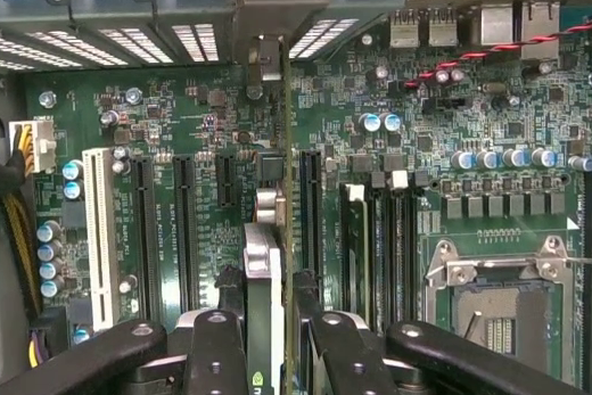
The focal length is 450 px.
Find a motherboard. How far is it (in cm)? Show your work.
Pixel: (441, 169)
Edge pixels: (53, 173), (584, 210)
Size in pixels = √((584 - 53)² + (210 - 173)²) = 532 px
Real size ≈ 26.7 cm
Distance from the camera = focal length · real size / size in pixels = 450 · 26.7 / 532 = 22.6 cm
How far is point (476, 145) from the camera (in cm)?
22.2
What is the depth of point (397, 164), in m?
0.22
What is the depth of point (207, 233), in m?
0.22
